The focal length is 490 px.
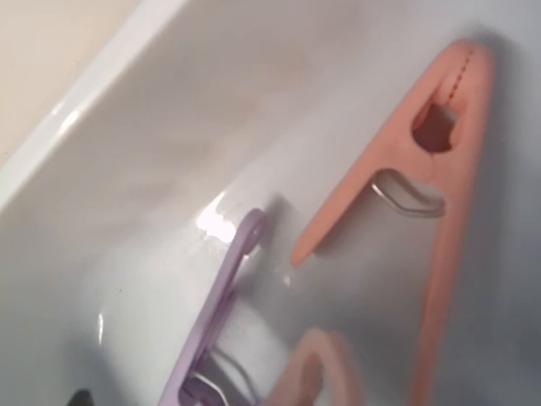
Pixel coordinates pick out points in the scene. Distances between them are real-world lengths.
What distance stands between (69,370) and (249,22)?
0.115 metres

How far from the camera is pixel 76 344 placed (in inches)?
5.82

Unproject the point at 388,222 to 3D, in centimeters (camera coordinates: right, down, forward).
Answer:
(2.7, 0.4, 12.5)

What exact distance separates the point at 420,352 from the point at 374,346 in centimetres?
1.2

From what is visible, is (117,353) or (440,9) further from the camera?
(117,353)

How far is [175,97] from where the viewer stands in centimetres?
9.2

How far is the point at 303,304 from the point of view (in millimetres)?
133

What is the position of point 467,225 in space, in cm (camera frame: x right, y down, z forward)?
(4.0, 0.4, 11.4)

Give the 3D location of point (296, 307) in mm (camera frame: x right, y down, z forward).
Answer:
(6, 25, 134)

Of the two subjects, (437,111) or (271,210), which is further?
(271,210)

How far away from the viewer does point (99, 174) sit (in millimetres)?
97

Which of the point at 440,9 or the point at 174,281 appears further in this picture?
the point at 174,281

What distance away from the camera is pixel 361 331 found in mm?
130

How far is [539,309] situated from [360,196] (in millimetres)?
42

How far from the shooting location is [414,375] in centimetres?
12.5

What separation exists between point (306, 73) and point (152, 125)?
0.042m

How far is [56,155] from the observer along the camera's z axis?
83 millimetres

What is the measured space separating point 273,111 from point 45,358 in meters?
0.094

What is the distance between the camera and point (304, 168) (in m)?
0.128

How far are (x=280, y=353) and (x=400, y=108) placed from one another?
2.62 inches

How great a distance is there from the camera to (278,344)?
136 mm
